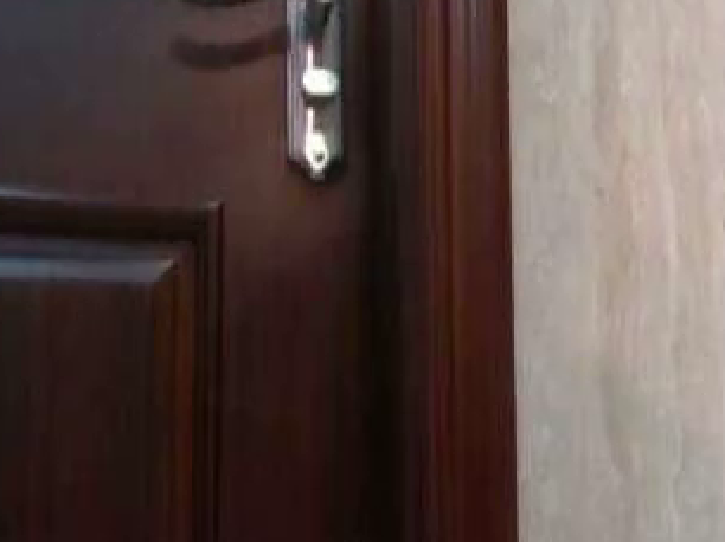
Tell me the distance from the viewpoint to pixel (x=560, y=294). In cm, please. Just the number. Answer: 53.0
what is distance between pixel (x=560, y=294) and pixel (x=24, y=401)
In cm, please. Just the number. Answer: 36.1
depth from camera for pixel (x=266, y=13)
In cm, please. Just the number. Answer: 62.1
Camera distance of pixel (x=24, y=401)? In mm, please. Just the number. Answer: 560
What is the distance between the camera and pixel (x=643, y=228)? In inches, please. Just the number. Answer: 21.5
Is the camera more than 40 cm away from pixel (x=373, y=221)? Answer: Yes.
